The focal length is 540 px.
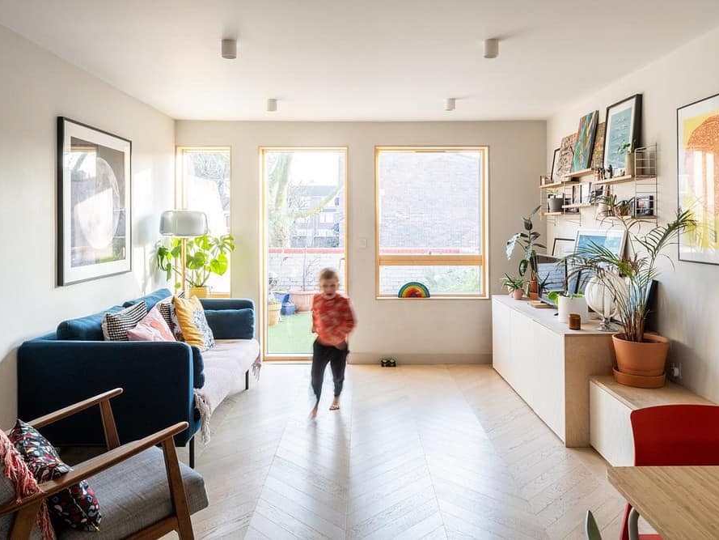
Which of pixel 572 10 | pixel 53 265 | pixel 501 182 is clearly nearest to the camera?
pixel 572 10

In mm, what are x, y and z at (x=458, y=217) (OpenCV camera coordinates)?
(1083, -572, 5893)

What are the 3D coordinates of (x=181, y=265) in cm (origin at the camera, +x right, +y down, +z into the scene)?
(-184, -5, 563)

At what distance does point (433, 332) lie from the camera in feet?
19.0

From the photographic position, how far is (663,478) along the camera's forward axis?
146cm

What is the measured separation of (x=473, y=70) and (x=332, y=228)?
100 inches

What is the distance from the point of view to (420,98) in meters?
4.67

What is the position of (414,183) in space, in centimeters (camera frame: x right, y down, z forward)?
(60, -94, 588)

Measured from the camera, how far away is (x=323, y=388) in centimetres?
485

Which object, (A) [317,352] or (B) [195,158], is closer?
(A) [317,352]

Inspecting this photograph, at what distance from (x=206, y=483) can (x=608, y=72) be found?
12.6ft

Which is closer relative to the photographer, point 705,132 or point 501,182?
point 705,132

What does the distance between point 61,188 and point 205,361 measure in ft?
4.95

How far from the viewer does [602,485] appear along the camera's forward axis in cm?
298

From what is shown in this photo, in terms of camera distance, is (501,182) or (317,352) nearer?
(317,352)

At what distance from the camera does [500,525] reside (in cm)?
256

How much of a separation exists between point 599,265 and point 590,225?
24.6 inches

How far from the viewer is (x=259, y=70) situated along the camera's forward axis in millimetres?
3859

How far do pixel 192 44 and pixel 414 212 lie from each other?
316 centimetres

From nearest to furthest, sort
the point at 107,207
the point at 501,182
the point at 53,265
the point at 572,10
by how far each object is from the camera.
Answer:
the point at 572,10 → the point at 53,265 → the point at 107,207 → the point at 501,182

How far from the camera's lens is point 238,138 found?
18.7 feet

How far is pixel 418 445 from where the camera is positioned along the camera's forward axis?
3.57 m

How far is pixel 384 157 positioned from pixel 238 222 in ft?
5.62
